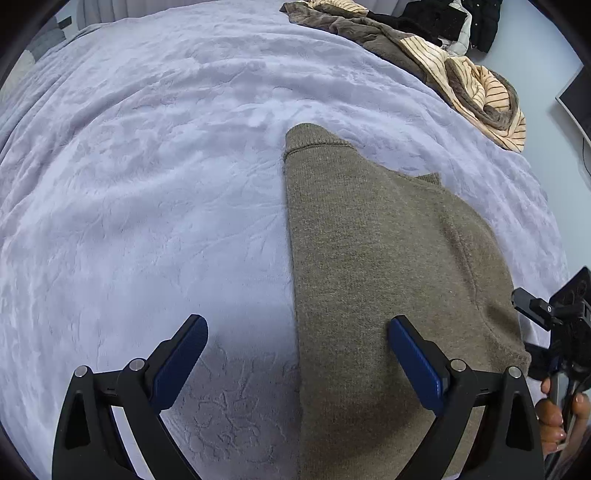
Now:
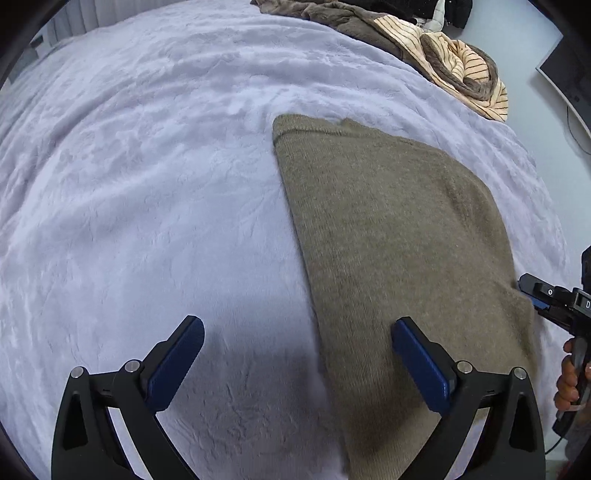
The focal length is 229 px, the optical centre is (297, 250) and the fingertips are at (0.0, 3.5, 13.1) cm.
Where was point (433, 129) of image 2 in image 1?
[450, 157]
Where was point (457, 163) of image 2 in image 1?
[459, 200]
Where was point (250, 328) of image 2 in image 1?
[250, 341]
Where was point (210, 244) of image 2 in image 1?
[219, 256]
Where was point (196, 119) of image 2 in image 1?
[216, 127]
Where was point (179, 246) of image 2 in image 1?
[189, 254]
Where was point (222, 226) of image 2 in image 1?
[233, 239]
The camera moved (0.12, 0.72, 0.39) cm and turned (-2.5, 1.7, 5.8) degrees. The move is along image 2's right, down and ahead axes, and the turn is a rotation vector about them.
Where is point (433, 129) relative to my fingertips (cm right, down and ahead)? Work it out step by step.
Match in image 1: (450, 157)
Lens distortion: too large to triangulate
Estimated depth: about 21.9 cm
Right of the camera: about 17.1 cm
Down from the camera: about -15.3 cm
Offset = (right, down, depth) - fingertips = (17.1, -15.3, 21.9) - (0.0, 3.5, 13.1) = (17.1, -18.8, 8.8) cm
Between the fingers? no
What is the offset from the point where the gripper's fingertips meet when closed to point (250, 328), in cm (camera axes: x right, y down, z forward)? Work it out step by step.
Match in image 1: (250, 341)
Lens distortion: small
With the camera's turn undone = (250, 341) rotated by (2.5, -1.7, -5.8) degrees = (253, 335)
Shift in y = 335 - 328 = 7 px, too small to triangulate
Estimated depth: about 13.8 cm
Right of the camera: about -3.0 cm
Down from the camera: about 5.0 cm
Offset = (right, down, depth) - fingertips = (-3.0, 5.0, 13.8) - (0.0, 3.5, 13.1) = (-3.0, 1.5, 0.7) cm
Between the fingers? maybe
